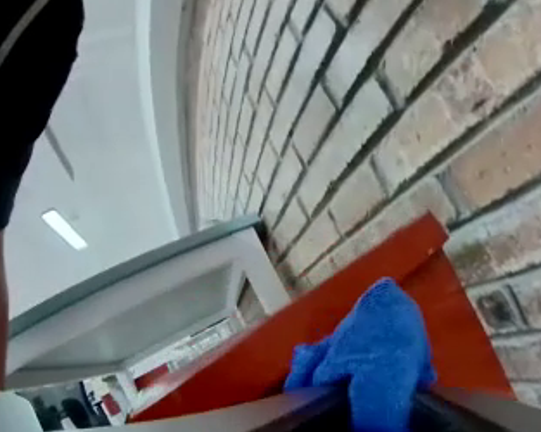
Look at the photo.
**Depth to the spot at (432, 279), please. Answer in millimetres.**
140 mm

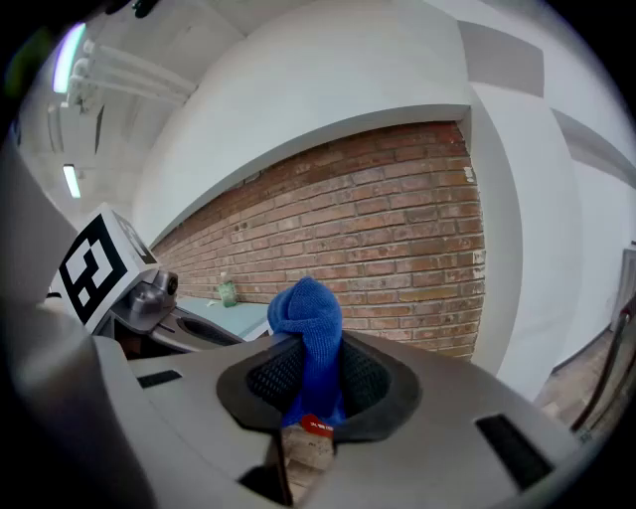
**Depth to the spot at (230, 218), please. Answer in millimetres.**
818 mm

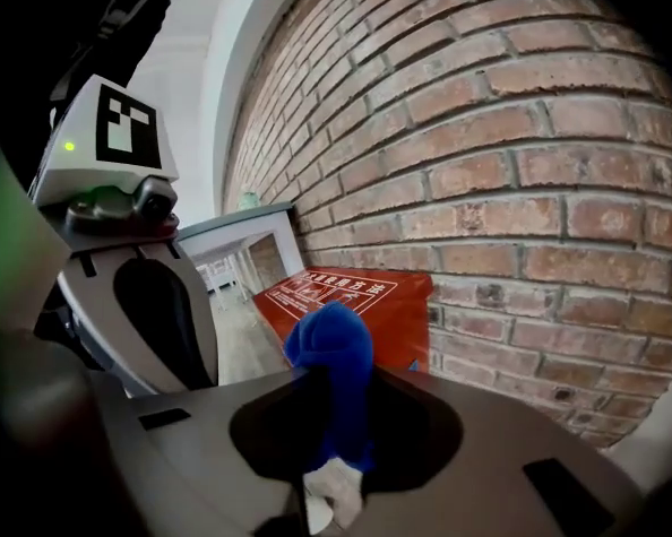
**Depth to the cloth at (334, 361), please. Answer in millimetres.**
85 mm

